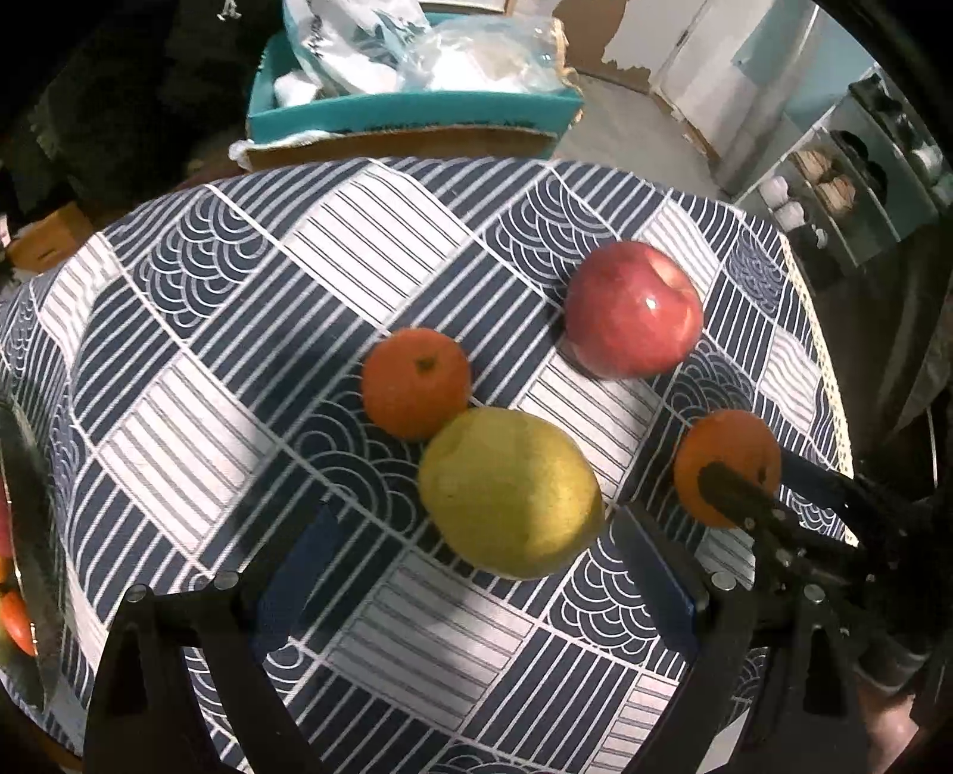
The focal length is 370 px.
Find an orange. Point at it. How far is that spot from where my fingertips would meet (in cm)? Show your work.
Where the fingertips would meet: at (473, 496), depth ≈ 13.1 cm
Orange: at (415, 380), depth ≈ 13.1 cm
Ahead = object depth - fingertip depth = 13.1 - 13.1 = 0.0 cm
Right of the fingertips ≈ -2.1 cm
Down from the fingertips ≈ -4.3 cm
Straight-line distance = sqrt(ahead^2 + right^2 + down^2) = sqrt(0.0^2 + (-2.1)^2 + (-4.3)^2) = 4.8 cm
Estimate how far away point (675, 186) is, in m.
0.877
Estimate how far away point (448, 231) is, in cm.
18.3
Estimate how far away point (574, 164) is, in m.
0.203
